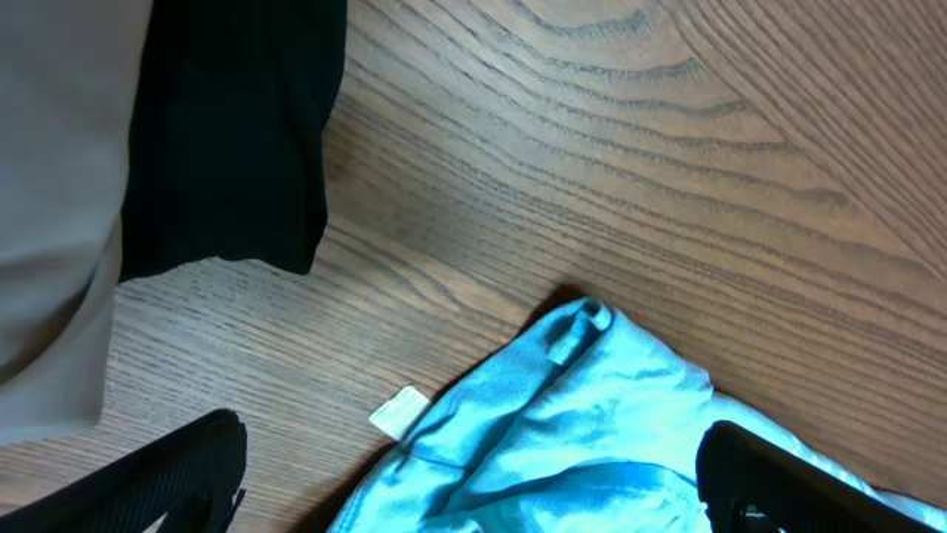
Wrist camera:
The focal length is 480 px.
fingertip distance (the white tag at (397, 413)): 13.9 cm
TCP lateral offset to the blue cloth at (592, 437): Right: 5.3 cm
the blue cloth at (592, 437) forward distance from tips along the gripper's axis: 8.9 cm
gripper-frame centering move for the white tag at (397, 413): Left: 3.6 cm and down: 8.9 cm
